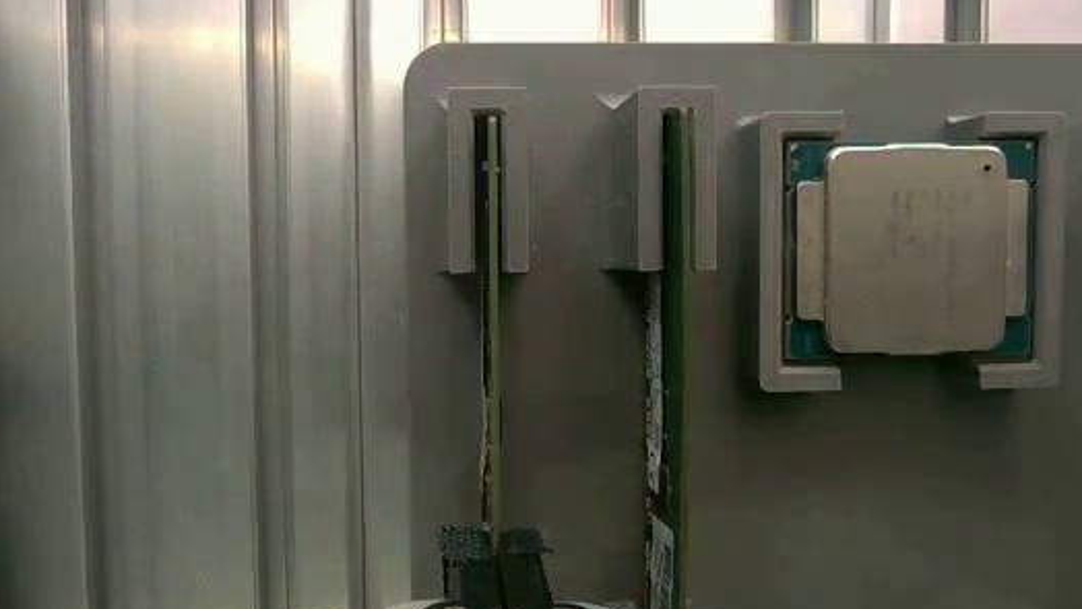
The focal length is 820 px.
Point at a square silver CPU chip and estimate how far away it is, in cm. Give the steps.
Position in the image: (917, 213)
Opposite edges: (915, 145), (915, 354)
Size in pixels = 354 − 145 = 209 px
Actual size ≈ 4.3 cm
Depth = focal length × actual size ÷ size in pixels = 820 × 4.3 ÷ 209 = 16.9 cm
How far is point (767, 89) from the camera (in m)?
0.178
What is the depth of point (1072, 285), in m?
0.182
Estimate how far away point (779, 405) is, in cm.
18.0
